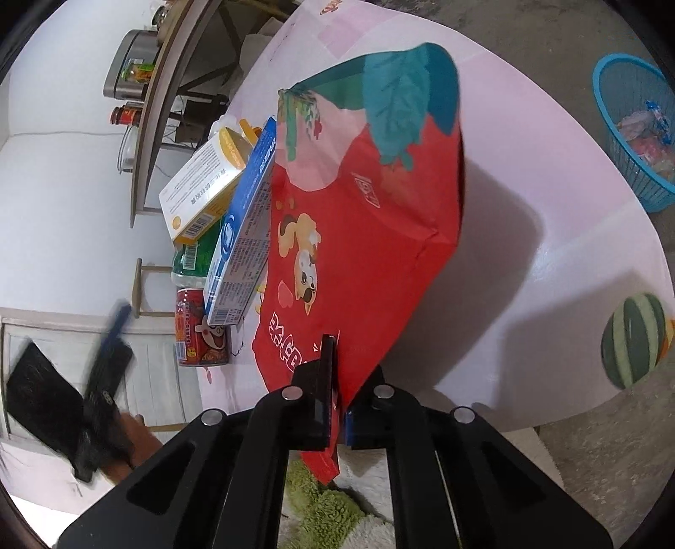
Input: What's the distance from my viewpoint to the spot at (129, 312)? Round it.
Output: approximately 20 cm
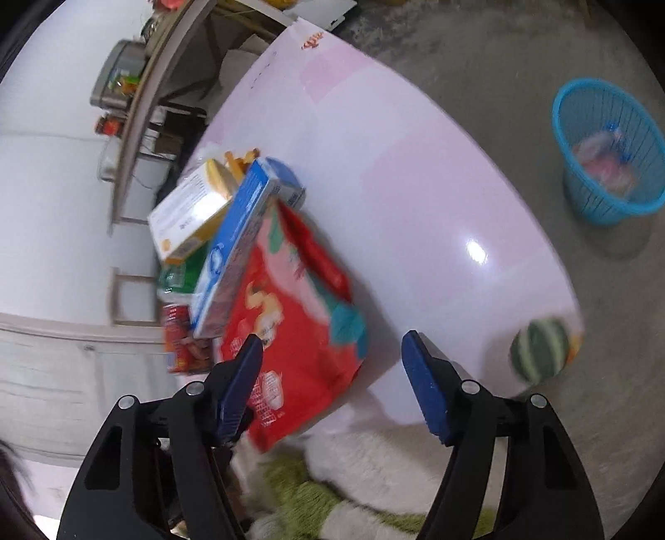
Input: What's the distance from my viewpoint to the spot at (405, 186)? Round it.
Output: approximately 13 cm
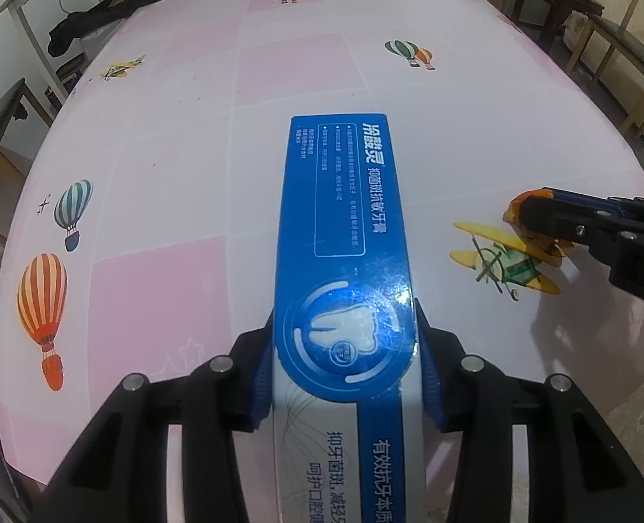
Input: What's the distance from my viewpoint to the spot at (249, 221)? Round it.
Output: approximately 15 cm
